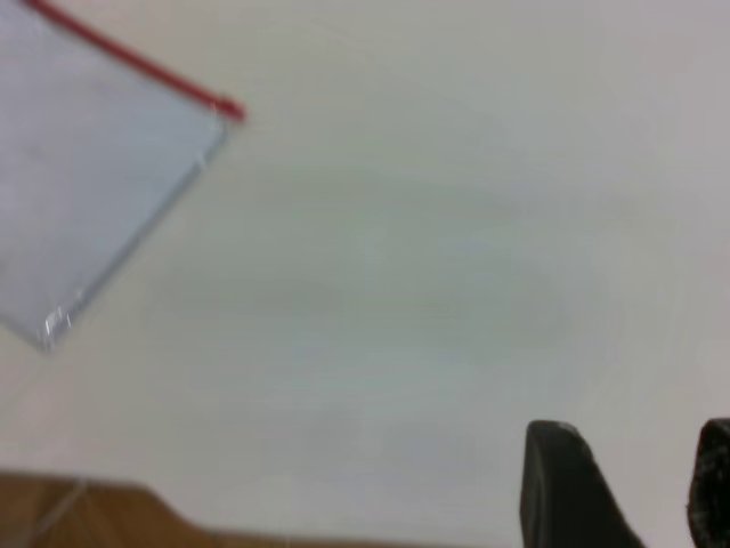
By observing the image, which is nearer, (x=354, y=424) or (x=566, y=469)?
(x=566, y=469)

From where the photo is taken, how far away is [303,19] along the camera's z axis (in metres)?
0.620

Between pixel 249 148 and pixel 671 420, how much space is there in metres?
0.372

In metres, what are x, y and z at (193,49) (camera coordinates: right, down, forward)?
(-0.142, -0.198, 0.601)

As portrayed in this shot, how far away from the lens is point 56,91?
0.578 metres

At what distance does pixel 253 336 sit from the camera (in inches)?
19.80

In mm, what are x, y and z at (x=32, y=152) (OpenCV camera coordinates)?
(-259, -101, 556)

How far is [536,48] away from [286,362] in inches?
13.85

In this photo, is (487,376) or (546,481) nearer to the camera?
(546,481)

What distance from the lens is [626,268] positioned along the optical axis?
51.8cm

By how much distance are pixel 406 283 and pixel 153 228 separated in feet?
0.655

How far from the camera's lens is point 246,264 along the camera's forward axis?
526 millimetres

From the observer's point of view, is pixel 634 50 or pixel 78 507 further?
pixel 634 50

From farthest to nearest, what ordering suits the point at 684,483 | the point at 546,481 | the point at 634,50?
1. the point at 634,50
2. the point at 684,483
3. the point at 546,481

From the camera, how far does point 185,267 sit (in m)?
0.526

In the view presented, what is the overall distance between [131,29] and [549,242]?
15.70 inches

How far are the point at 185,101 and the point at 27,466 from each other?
30.4 centimetres

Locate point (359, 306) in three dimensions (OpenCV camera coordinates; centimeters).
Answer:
(0.1, 2.0, 51.0)

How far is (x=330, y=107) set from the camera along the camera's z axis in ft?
1.913

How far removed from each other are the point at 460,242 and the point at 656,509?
0.224 m

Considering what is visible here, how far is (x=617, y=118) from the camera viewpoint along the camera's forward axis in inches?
22.68

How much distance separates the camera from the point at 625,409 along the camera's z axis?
473mm

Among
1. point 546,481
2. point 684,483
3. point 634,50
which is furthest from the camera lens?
point 634,50
